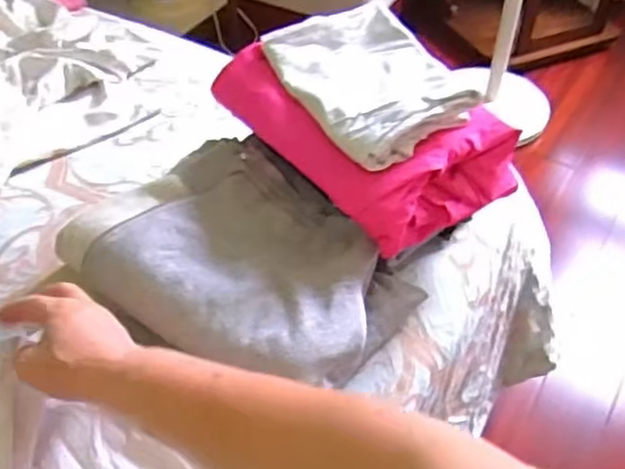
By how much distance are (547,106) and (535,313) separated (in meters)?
1.155

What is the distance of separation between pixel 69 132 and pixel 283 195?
321mm

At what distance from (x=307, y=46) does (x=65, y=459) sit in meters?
0.453

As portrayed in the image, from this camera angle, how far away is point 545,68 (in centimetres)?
217.5

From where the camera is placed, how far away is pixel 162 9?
7.030 ft

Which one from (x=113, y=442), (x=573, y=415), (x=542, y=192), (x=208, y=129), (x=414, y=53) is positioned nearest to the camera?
(x=113, y=442)

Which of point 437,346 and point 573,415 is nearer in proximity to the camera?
point 437,346

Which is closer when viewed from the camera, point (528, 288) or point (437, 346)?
point (437, 346)

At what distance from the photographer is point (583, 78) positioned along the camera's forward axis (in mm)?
2177

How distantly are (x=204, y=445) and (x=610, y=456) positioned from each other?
109.1cm

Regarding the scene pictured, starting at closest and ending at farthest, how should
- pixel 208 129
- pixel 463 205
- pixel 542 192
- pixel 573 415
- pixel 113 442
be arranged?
1. pixel 113 442
2. pixel 463 205
3. pixel 208 129
4. pixel 573 415
5. pixel 542 192

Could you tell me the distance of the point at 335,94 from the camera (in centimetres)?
65.5

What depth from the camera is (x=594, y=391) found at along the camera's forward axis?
1.395 m

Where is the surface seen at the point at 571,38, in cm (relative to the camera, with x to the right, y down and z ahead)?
(80.4, -60.8, 213.7)

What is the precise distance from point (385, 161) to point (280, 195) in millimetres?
135

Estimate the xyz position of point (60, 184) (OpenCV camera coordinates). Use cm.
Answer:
(-29.1, -5.7, 78.3)

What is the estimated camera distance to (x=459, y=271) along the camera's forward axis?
71.8cm

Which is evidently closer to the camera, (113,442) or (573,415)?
(113,442)

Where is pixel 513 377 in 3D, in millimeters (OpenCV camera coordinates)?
(276, 197, 941)

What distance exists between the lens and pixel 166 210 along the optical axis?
0.663m

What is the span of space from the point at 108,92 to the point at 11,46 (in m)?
0.197

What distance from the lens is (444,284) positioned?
2.305ft

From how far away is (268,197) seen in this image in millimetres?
696
